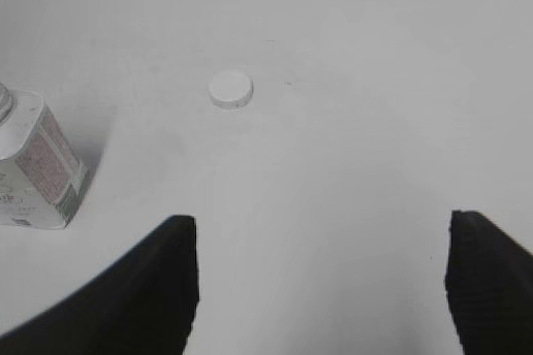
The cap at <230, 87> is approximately 4.0 cm in width.
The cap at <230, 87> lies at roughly 46.7 cm from the camera.
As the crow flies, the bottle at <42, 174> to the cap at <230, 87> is 17.5 cm.
